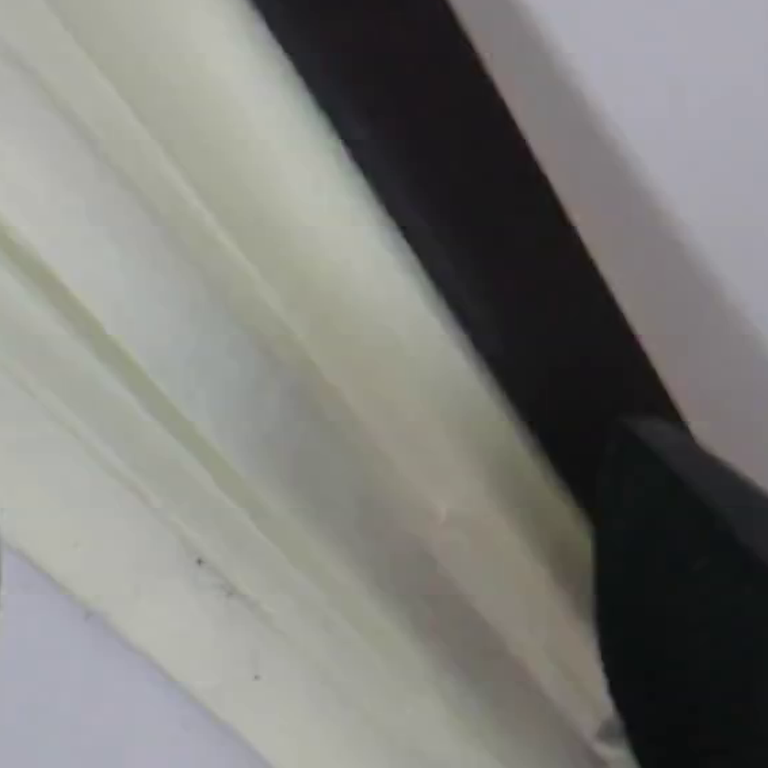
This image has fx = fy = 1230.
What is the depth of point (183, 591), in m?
0.193
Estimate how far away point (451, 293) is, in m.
0.172
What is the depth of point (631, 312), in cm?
16.8
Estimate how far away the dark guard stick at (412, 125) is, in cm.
17.1
